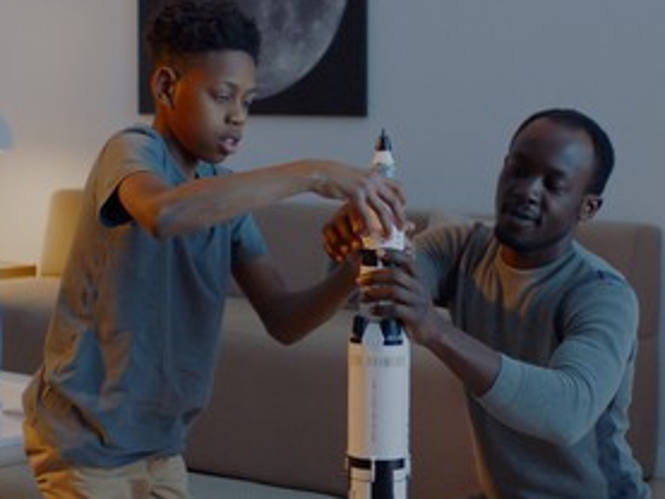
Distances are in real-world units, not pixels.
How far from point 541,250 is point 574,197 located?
75mm

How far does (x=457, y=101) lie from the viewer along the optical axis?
16.0 ft

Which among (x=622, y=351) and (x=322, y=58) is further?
(x=322, y=58)

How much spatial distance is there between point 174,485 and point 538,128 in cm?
60

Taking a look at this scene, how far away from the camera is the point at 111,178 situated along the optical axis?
187 centimetres

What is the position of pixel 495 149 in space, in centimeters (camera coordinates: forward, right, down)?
(482, 45, -27)

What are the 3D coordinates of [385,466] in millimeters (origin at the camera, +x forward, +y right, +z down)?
(1370, 41, 171)

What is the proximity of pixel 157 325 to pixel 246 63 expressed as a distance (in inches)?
12.1

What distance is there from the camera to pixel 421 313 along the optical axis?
146 cm

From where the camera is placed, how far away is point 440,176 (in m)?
4.92

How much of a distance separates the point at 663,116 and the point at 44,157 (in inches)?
90.1

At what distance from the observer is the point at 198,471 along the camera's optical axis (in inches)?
178

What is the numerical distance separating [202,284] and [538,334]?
39cm

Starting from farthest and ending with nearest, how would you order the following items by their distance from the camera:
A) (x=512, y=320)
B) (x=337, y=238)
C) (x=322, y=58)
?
1. (x=322, y=58)
2. (x=512, y=320)
3. (x=337, y=238)

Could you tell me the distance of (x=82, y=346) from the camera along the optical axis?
196cm

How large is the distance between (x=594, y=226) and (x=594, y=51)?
0.49m

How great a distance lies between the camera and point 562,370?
1.82m

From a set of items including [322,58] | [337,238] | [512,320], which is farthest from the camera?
[322,58]

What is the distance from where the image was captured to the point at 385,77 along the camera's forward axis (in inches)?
198

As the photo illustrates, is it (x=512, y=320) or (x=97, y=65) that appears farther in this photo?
(x=97, y=65)

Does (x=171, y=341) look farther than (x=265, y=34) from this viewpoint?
No

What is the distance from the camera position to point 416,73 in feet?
16.3

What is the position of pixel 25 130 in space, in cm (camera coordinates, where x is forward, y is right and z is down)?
(593, -104, -40)
